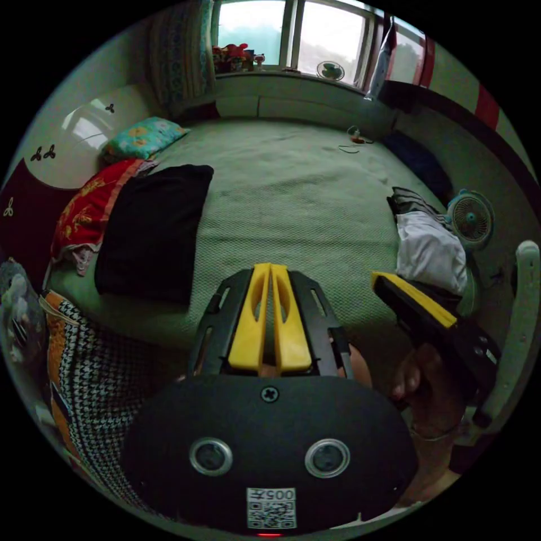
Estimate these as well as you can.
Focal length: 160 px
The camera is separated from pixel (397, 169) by 714 mm.
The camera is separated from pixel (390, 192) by 541 mm.
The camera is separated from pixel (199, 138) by 725 mm.
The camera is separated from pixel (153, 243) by 300 mm.
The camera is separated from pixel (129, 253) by 278 mm.
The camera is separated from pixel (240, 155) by 580 mm.
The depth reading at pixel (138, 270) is 283 mm.
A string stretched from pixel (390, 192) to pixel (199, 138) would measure 1125 mm.
